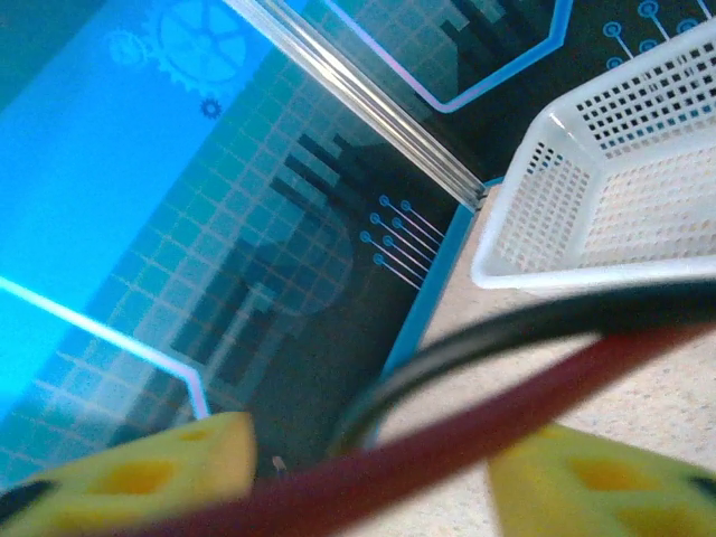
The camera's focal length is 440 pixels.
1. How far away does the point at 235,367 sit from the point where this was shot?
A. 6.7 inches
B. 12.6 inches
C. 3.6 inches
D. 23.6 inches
D
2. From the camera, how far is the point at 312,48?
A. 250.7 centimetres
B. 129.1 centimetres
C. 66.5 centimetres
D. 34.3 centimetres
C
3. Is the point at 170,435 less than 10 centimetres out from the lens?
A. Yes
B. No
A
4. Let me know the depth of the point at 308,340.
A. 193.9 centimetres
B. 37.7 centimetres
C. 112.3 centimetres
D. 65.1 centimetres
D
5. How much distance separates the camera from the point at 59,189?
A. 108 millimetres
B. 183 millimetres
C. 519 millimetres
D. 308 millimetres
C
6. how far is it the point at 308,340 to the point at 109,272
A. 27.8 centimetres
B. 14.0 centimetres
A
